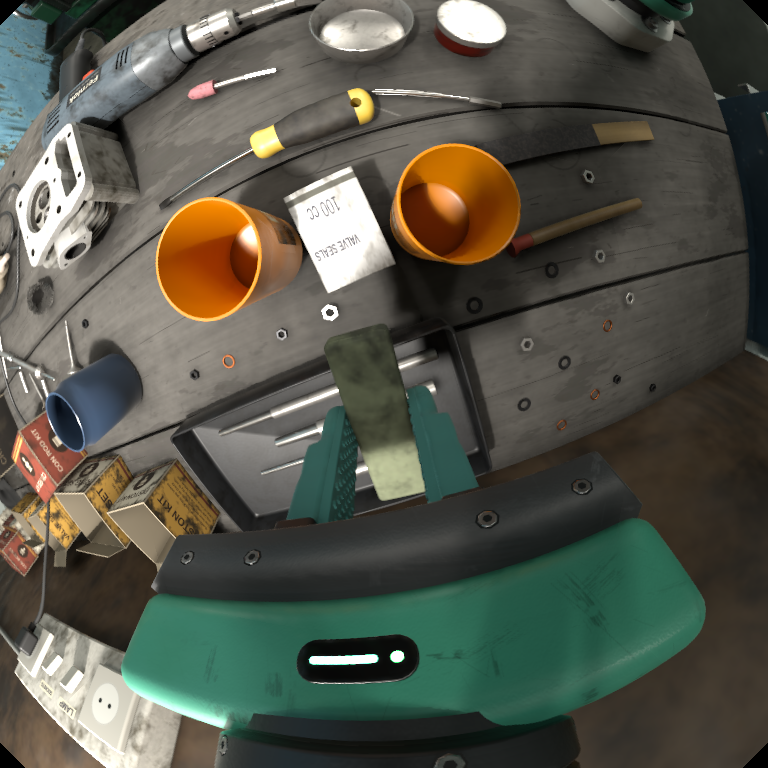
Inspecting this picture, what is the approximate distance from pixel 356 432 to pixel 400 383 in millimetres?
31

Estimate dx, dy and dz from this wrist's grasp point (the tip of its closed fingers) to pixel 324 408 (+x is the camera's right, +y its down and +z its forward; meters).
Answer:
(-0.057, 0.010, 0.154)

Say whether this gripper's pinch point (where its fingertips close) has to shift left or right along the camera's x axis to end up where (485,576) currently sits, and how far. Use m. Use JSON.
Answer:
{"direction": "right", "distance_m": 0.018}

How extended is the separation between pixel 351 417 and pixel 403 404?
0.078ft

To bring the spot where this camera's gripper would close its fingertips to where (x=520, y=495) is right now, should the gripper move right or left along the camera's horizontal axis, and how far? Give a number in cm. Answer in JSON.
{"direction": "right", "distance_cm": 2.9}

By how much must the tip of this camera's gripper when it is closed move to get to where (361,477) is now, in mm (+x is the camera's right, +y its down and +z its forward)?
(-24, 90, 190)

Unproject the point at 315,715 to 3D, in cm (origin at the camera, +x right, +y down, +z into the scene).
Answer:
(-1.0, 4.6, 2.6)

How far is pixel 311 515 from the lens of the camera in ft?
0.277

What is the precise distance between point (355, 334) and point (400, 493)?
0.086 meters

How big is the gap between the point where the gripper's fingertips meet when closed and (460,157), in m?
0.160

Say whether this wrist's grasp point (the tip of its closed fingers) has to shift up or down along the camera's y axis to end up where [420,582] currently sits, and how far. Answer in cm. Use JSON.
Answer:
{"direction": "down", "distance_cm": 1.9}

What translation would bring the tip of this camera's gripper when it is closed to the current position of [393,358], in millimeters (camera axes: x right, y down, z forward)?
(5, -25, -22)

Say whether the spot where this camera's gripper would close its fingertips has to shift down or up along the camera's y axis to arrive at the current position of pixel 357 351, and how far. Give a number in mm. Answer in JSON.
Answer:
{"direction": "up", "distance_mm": 28}

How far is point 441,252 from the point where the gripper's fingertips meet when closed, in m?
0.169

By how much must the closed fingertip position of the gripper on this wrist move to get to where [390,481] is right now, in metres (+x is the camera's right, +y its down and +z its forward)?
(0.004, 0.035, 0.003)

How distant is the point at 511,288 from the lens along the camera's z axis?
0.876 ft

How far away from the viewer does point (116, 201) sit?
185 millimetres

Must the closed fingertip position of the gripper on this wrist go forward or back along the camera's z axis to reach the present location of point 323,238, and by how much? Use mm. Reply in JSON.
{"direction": "forward", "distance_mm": 41}

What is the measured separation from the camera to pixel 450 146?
137 millimetres

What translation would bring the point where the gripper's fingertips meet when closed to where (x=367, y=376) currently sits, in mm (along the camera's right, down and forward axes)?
(-6, -18, -20)
